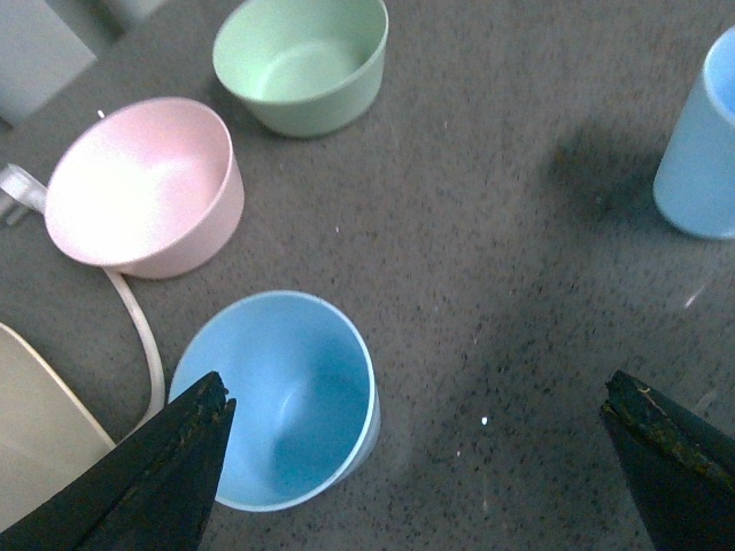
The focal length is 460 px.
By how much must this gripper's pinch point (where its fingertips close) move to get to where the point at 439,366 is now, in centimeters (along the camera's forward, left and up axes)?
(14.1, -2.9, -2.3)

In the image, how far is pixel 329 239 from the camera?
11.25 inches

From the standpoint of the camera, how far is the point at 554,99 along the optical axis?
0.300m

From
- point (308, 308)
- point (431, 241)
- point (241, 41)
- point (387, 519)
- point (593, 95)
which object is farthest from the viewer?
point (241, 41)

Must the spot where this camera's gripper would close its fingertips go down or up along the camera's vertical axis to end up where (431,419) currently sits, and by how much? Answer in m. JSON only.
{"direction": "down", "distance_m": 0.048}

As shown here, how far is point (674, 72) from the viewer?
0.292 meters

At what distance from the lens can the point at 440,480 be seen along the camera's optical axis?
0.723 feet

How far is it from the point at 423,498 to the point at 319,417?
0.065 meters

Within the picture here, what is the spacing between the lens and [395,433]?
23.3cm

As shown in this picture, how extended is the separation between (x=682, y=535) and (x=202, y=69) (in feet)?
1.355

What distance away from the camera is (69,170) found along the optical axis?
0.289 meters

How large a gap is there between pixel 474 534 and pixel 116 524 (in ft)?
0.617

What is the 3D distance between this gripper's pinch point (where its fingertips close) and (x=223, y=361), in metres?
0.118

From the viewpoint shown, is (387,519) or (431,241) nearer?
(387,519)

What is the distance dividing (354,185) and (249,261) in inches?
3.27

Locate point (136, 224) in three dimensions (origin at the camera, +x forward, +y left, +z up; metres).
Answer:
(0.312, 0.158, 0.040)

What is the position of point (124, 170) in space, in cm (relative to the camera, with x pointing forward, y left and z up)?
(31.6, 16.9, 7.8)

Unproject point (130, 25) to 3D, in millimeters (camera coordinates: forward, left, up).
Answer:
(427, 223, 241)

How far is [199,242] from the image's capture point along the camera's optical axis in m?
0.264

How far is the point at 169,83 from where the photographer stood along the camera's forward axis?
373mm

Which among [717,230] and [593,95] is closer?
[717,230]

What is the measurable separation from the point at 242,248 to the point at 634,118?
10.21 inches

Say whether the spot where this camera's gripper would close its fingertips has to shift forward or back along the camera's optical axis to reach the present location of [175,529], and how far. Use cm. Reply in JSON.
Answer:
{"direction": "back", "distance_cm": 2.3}

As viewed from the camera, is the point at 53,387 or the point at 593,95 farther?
the point at 593,95

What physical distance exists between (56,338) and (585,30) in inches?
16.23

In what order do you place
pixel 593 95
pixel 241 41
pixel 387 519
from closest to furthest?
pixel 387 519
pixel 593 95
pixel 241 41

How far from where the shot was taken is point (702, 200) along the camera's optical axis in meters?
0.218
